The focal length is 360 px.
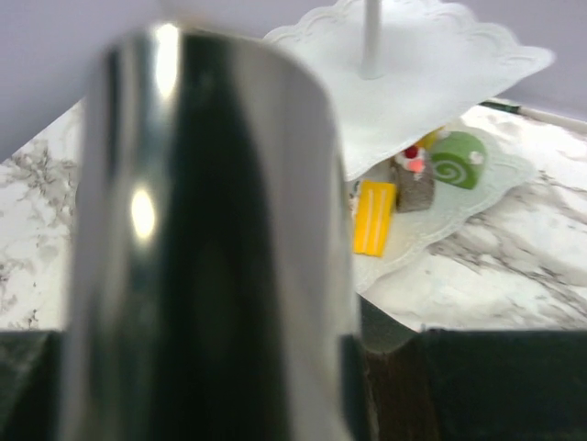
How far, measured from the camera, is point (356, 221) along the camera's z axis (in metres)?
0.355

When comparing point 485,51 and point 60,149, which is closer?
point 485,51

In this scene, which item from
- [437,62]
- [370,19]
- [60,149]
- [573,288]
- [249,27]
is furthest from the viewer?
[249,27]

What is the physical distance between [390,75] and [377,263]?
168mm

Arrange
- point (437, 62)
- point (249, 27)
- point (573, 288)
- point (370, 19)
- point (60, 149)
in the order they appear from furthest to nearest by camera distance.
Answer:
point (249, 27) → point (60, 149) → point (573, 288) → point (437, 62) → point (370, 19)

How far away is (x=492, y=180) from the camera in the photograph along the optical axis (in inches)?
14.71

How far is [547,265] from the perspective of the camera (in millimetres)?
332

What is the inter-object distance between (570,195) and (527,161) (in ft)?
0.192

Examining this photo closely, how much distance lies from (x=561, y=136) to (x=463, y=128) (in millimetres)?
109

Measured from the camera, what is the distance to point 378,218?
13.64 inches

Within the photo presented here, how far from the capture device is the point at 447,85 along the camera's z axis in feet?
0.917

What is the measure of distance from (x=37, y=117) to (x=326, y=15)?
0.501m

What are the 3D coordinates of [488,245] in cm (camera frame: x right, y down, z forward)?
(18.8, 2.2, 35.0)

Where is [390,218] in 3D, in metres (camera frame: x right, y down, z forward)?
(0.092, -0.005, 0.352)

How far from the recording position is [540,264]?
0.334m

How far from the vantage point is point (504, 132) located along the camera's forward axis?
42.7 centimetres

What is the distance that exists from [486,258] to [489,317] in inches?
2.30

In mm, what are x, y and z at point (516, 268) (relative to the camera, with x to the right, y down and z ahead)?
(207, 43, 335)

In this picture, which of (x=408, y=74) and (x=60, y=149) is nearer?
(x=408, y=74)

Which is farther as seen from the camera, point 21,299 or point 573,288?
point 21,299

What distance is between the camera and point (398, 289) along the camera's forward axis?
1.107 ft

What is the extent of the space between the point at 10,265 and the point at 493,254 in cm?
52.6

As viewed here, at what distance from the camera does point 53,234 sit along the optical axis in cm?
42.8
